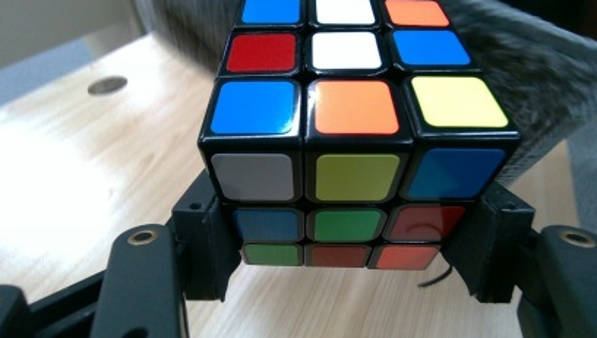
In this image, the depth of the cube at pixel (x=344, y=142) is roughly 6 cm.
Between the point at (x=255, y=142) and the point at (x=372, y=231), the more distant from the lens is the point at (x=372, y=231).
The segment joining the cube at pixel (x=344, y=142) and the point at (x=8, y=81) has a length of 232 cm.
Of the point at (x=8, y=81) and the point at (x=539, y=293), the camera is farther from the point at (x=8, y=81).
The distance from the camera to the point at (x=401, y=212) comes out to 8 cm.
The distance from the camera to the point at (x=249, y=41) comes out to 8 cm.
